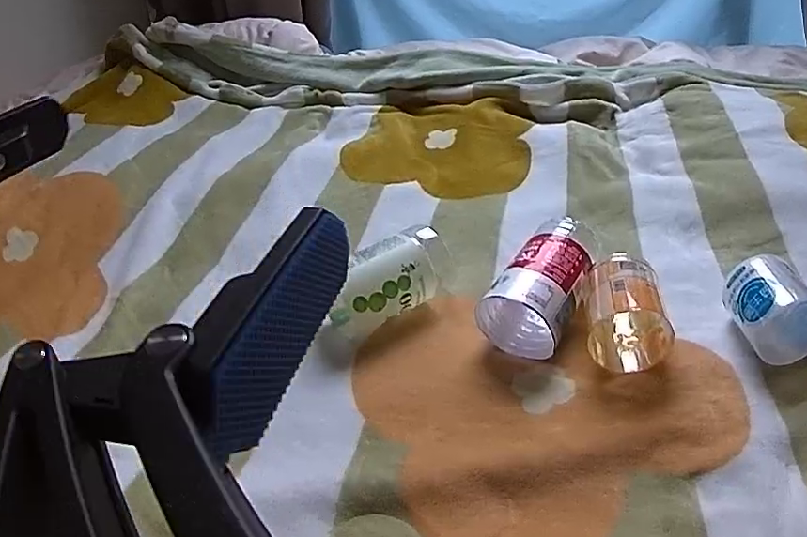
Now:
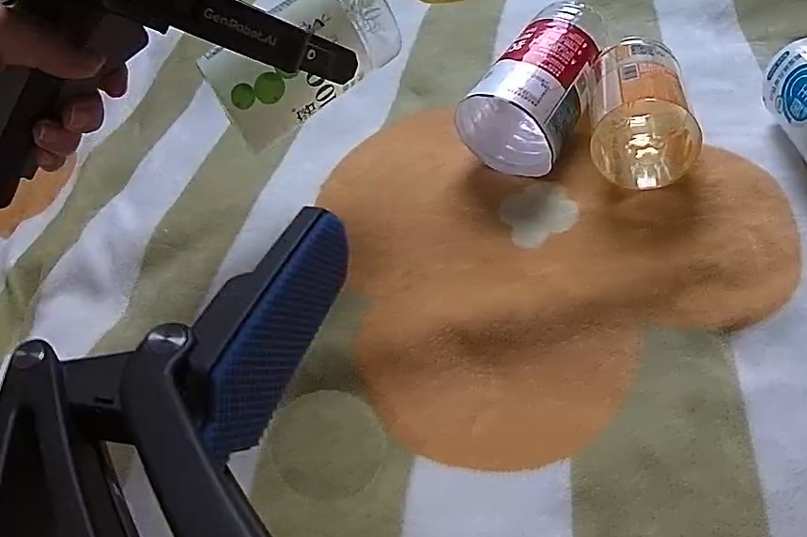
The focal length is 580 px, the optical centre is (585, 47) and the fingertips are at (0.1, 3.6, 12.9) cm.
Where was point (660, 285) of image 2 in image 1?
[641, 443]
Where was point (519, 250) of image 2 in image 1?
[530, 415]
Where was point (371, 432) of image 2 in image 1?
out of view
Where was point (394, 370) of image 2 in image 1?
[433, 501]
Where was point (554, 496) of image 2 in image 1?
out of view
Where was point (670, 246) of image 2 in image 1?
[648, 415]
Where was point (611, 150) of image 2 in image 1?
[602, 342]
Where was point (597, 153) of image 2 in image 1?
[592, 345]
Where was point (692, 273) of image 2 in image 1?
[665, 435]
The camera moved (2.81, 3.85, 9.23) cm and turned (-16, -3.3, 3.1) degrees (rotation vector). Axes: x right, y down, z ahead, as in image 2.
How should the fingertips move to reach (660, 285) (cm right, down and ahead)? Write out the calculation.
Same point in image 1: (641, 443)
Lens distortion: too large to triangulate
Depth by eye ≈ 25.9 cm
Right of the camera ≈ 3.6 cm
Down from the camera ≈ 11.4 cm
From the fingertips = (right, down, depth) - fingertips = (3.6, 11.4, 25.9) - (0.1, 3.6, 12.9) = (3.5, 7.8, 13.0) cm
Is that point where the fingertips would close? no
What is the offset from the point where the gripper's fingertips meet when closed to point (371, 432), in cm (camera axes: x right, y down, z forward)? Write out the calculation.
Same point in image 1: out of view, so can't triangulate
Depth by eye ≈ 19.6 cm
Right of the camera ≈ -9.2 cm
Down from the camera ≈ 16.5 cm
From the fingertips = (right, down, depth) - fingertips = (-9.2, 16.5, 19.6) - (0.1, 3.6, 12.9) = (-9.3, 12.9, 6.7) cm
Is that point where the fingertips would close? no
